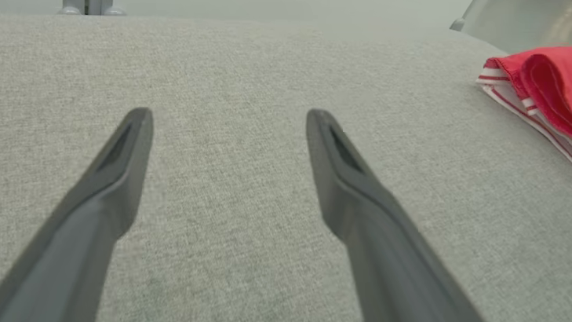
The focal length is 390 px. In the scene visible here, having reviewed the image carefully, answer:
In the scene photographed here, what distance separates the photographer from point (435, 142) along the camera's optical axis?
11.56 inches

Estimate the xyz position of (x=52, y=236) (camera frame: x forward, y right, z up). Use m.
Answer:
(0.064, -0.040, -0.014)

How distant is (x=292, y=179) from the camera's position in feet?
0.72

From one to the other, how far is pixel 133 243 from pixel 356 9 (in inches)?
33.37

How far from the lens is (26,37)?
0.24 metres

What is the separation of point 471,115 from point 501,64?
0.07 m

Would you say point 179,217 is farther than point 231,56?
No

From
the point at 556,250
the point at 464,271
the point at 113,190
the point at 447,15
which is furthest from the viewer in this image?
the point at 447,15

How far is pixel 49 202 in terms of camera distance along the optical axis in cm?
15.9

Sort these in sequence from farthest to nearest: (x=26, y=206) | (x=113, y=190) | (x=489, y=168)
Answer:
(x=489, y=168), (x=26, y=206), (x=113, y=190)

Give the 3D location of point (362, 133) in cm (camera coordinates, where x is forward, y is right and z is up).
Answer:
(27.2, 5.3, 2.1)

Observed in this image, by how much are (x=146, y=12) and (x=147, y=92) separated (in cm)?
46.0

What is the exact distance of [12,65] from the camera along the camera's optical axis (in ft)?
0.68

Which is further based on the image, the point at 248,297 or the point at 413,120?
the point at 413,120

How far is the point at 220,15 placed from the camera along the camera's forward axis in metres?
0.69

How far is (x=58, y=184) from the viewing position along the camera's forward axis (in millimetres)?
165

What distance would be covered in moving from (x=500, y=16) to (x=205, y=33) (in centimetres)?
274.8

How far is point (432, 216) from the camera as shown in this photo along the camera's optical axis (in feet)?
0.78

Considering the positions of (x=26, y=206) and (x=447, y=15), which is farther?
(x=447, y=15)

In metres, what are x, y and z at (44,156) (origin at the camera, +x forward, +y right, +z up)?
(0.172, -0.117, 0.001)

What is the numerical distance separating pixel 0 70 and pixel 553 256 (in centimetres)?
34.9

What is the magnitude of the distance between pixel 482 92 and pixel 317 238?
286 mm

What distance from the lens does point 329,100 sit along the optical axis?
0.952 ft
